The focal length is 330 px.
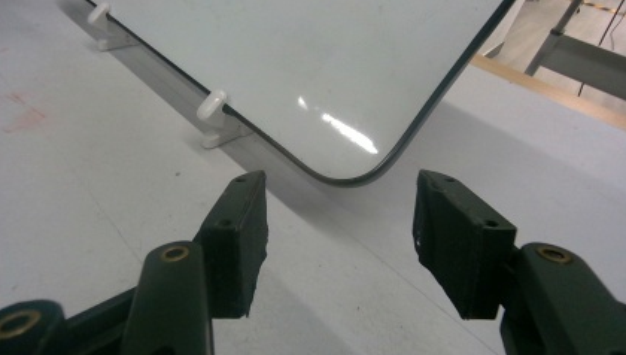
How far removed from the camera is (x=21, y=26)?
0.303 metres

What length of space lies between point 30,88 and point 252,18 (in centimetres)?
18.0

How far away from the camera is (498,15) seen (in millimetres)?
160

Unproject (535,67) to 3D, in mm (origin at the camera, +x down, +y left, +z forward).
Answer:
(-488, -992, 1431)

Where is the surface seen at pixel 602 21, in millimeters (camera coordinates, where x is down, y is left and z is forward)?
(-1085, -2019, 2250)

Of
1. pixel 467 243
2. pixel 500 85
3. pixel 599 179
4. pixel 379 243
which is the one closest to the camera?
pixel 467 243

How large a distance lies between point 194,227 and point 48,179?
9.4 cm

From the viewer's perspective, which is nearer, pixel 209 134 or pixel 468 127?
pixel 209 134

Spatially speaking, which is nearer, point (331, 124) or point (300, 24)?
point (331, 124)

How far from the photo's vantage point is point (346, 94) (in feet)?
0.584

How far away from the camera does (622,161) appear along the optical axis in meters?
0.276

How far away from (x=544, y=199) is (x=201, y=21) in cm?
27.9

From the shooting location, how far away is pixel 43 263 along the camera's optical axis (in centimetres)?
15.4

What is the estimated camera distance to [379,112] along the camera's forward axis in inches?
6.67

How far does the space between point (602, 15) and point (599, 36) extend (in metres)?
0.465

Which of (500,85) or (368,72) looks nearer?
(368,72)

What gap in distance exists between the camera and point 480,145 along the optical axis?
26.7cm

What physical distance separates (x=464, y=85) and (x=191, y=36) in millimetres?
269

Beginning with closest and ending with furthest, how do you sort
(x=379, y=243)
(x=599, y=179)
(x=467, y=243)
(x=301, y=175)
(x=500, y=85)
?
(x=467, y=243)
(x=379, y=243)
(x=301, y=175)
(x=599, y=179)
(x=500, y=85)

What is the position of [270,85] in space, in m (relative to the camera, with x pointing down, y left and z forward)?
(-0.056, 0.026, 0.197)

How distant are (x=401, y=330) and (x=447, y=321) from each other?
2.5 cm

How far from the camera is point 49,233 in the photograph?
0.165 meters

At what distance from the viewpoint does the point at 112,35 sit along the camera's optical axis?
11.37 inches
